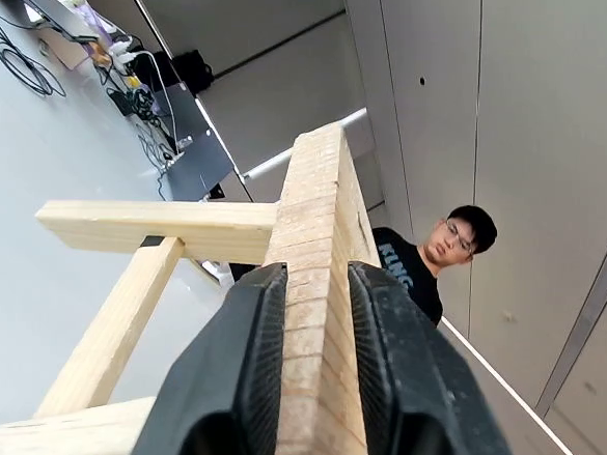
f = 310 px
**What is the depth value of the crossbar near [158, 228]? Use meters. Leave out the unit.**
0.18

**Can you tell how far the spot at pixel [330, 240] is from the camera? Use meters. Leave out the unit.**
0.12

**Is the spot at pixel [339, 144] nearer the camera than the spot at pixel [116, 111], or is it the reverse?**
spot at pixel [339, 144]

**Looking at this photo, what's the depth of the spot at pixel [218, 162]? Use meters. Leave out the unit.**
1.00

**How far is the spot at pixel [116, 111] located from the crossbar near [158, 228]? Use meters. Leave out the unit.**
1.01

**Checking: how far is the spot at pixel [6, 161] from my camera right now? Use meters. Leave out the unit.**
0.38

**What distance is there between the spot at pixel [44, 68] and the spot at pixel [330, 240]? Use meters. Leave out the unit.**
0.80

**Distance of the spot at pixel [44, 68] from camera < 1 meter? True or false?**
true

